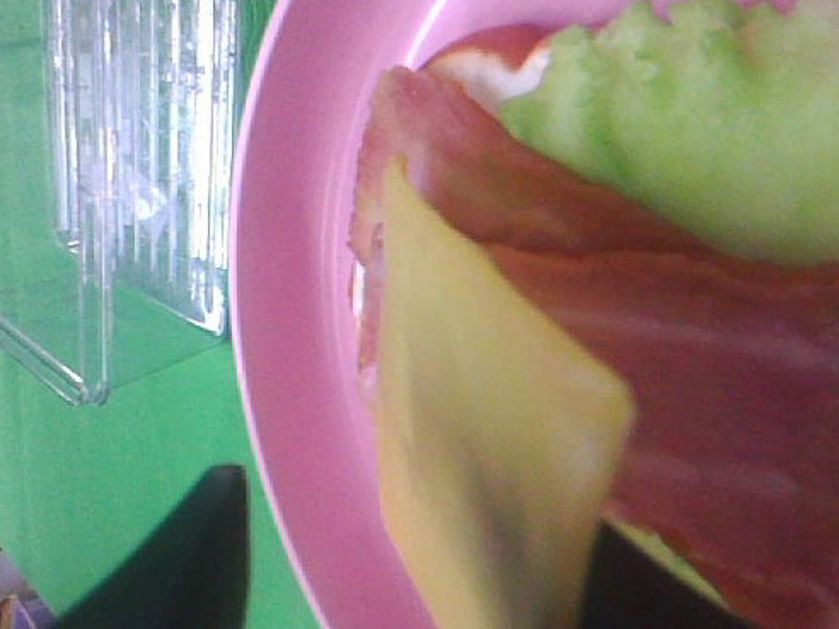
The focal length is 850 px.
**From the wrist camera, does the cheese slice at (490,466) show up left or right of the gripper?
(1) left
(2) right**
2

